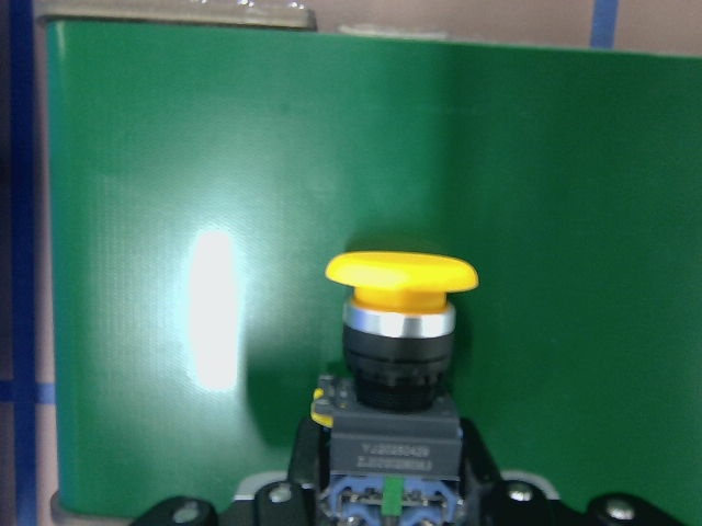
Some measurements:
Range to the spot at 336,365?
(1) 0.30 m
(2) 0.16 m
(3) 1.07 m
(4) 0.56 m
2
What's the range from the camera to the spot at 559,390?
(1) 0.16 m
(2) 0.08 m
1
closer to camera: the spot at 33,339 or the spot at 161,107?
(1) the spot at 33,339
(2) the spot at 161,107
2
